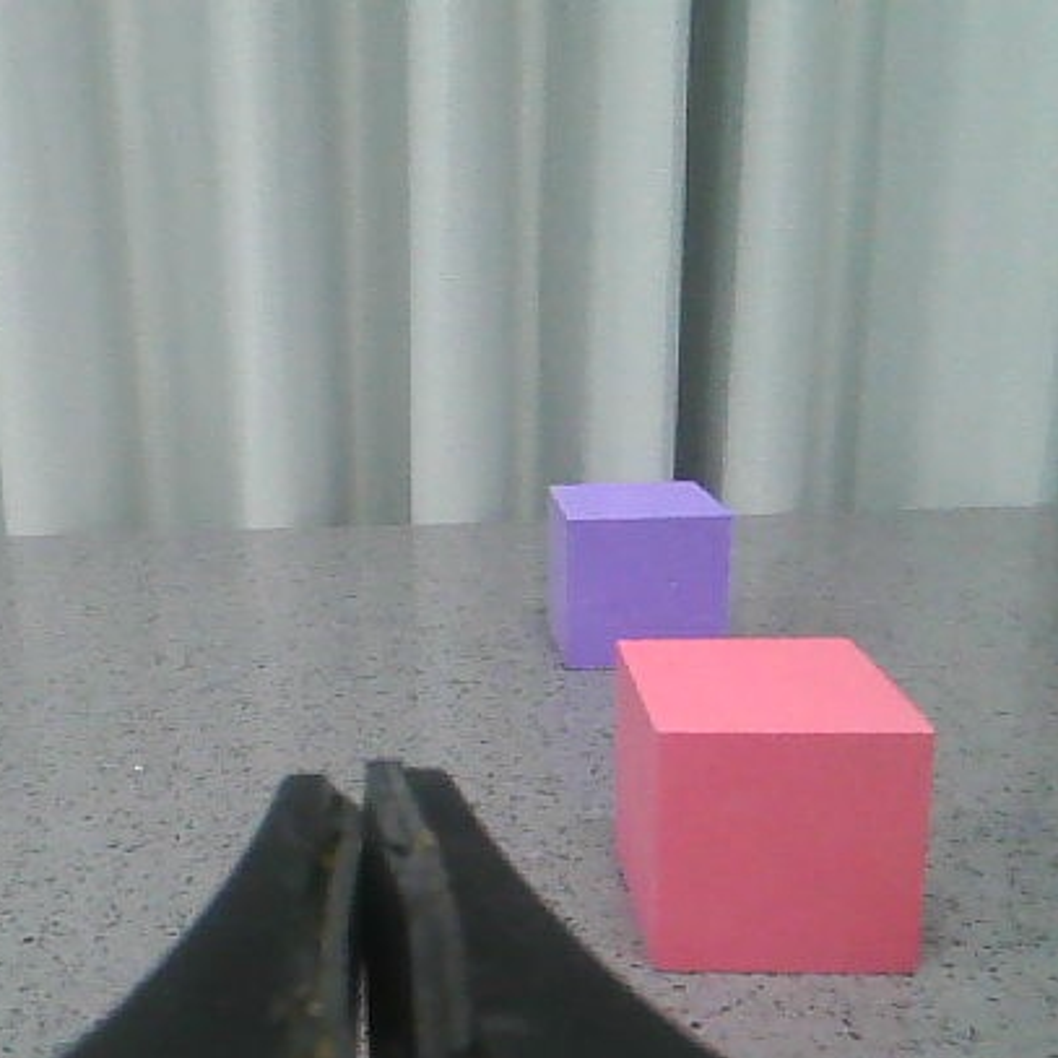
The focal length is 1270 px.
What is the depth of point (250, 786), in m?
0.401
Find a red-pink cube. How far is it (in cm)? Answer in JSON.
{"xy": [775, 760], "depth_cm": 28.1}
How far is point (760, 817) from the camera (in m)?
0.285
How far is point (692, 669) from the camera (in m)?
0.316
